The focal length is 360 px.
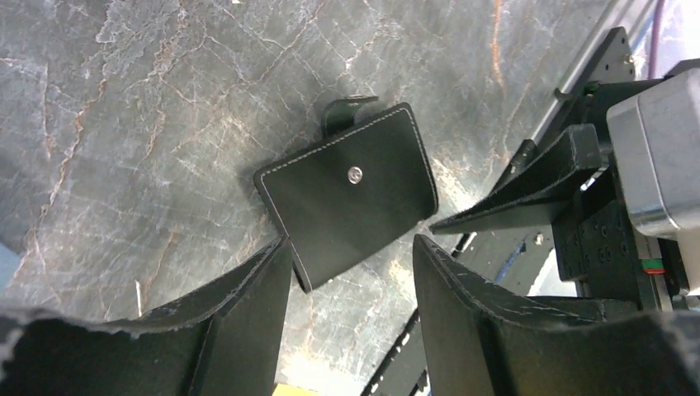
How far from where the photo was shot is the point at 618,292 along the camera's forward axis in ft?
0.487

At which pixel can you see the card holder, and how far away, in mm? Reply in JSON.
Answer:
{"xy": [347, 194], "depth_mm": 201}

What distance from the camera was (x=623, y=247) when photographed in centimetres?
14.4

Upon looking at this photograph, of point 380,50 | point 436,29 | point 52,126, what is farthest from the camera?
point 436,29

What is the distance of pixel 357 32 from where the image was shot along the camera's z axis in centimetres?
20.8

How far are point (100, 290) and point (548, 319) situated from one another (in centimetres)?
17.7

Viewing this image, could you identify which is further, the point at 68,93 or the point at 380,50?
the point at 380,50

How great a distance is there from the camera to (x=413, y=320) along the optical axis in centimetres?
27.5

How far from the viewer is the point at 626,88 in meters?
0.309

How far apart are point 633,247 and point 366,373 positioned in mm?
186

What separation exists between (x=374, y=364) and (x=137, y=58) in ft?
0.767

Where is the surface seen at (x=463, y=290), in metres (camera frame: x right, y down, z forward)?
(0.027, 0.023, 0.088)

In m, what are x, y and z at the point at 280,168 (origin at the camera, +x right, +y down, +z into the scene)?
(-0.037, -0.015, 0.177)

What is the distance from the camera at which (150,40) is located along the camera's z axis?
6.05 inches

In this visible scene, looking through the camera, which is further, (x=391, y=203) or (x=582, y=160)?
(x=391, y=203)

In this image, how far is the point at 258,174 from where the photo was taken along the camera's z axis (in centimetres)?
17.3

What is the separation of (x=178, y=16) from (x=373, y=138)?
11.1 cm

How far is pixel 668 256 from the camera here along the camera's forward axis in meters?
0.136
